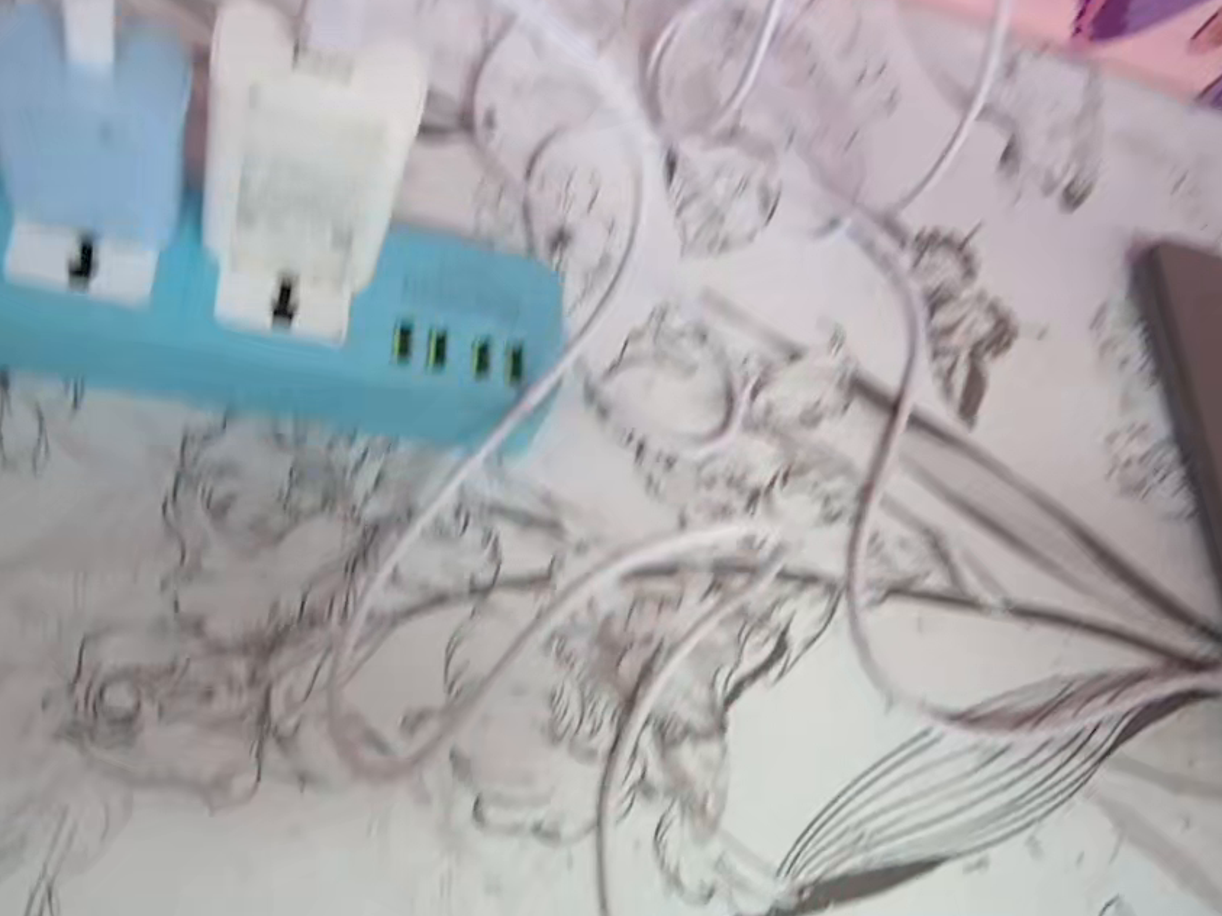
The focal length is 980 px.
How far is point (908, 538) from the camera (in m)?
0.327
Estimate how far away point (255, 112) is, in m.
0.213
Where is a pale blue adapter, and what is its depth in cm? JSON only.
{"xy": [84, 128], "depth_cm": 21.6}
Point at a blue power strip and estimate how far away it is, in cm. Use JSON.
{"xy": [238, 350], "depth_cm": 24.7}
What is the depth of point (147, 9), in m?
0.318
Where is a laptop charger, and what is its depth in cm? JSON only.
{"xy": [310, 158], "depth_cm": 22.3}
